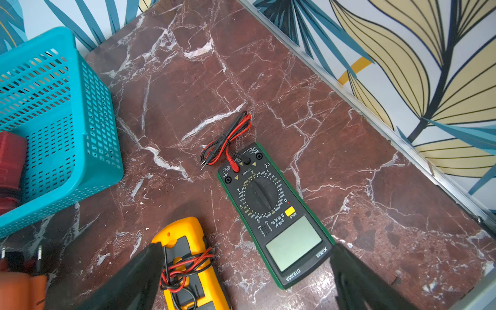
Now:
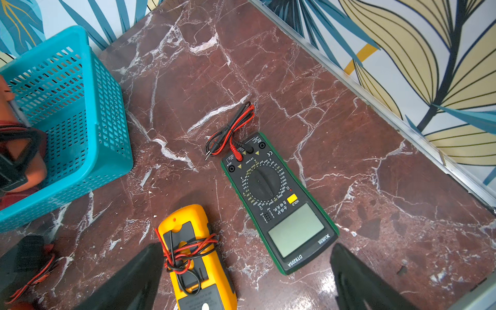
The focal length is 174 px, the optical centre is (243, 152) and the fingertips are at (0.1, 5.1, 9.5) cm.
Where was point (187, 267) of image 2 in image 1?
[182, 284]
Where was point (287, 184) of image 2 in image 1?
[284, 196]
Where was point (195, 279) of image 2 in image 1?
[191, 297]
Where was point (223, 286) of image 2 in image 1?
[220, 303]
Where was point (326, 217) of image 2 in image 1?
[323, 229]
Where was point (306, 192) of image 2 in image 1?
[304, 204]
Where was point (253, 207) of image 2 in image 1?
[250, 220]
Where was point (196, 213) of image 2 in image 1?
[191, 226]
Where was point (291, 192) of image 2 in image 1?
[289, 204]
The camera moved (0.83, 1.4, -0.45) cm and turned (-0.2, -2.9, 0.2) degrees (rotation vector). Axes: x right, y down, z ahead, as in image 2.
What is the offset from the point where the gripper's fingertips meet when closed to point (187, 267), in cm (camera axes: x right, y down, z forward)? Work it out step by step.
Match in image 1: (182, 284)
Lens distortion: small
Without the rotation = (182, 284) rotated by (0.2, 2.9, -0.2) degrees = (192, 281)
Parallax in y = 281 - 267 = 14 px
Pixels from centre = 281 - 152 = 129 px
Depth = (focal length × move down - pixels from centre × move ahead) / parallax = (174 × 1.4 - 129 × (-0.45)) / 14 = (243.6 - (-58.05)) / 14 = 301.65 / 14 = 21.5 cm
Right of the camera ≈ -7.0 cm
Down from the camera ≈ 13.1 cm
Offset = (right, down, depth) - fingertips = (-7.0, 13.1, 21.5) - (0.1, 5.1, 9.5) = (-7.1, 8.0, 12.0) cm
Between the fingers? no
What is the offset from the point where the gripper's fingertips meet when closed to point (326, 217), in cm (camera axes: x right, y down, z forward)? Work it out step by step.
Match in image 1: (323, 229)
Lens distortion: small
Without the rotation = (323, 229) rotated by (0.2, 2.9, -0.2) degrees = (334, 230)
Parallax in y = 230 - 217 = 13 px
Pixels from centre = 230 - 152 = 78 px
Depth = (focal length × move down - pixels from centre × move ahead) / parallax = (174 × 1.4 - 78 × (-0.45)) / 13 = (243.6 - (-35.1)) / 13 = 278.7 / 13 = 21.4 cm
Right of the camera ≈ 10.3 cm
Down from the camera ≈ 7.4 cm
Offset = (right, down, depth) - fingertips = (10.3, 7.4, 21.4) - (0.1, 5.1, 9.5) = (10.2, 2.3, 11.9) cm
Between the fingers? no
